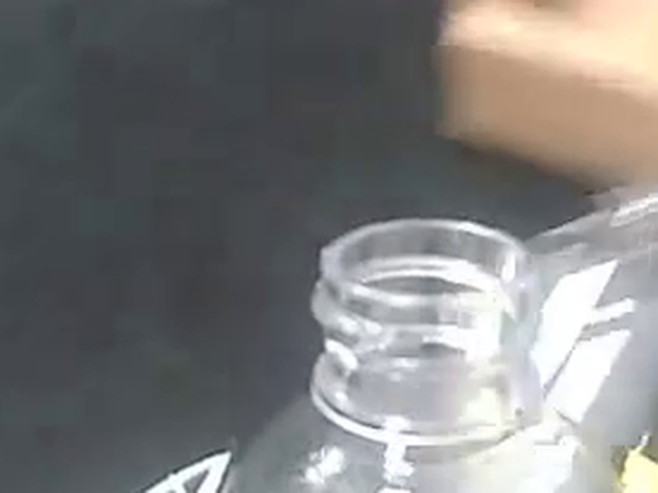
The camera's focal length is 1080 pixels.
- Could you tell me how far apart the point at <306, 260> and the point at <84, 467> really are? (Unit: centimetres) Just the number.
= 7.5
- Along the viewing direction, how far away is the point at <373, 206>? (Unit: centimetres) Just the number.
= 27.2
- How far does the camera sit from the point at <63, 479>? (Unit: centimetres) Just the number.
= 26.7
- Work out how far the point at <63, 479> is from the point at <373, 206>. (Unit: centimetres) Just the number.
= 10.2
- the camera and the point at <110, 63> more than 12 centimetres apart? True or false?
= True.
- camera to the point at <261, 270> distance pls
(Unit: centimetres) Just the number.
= 27.2
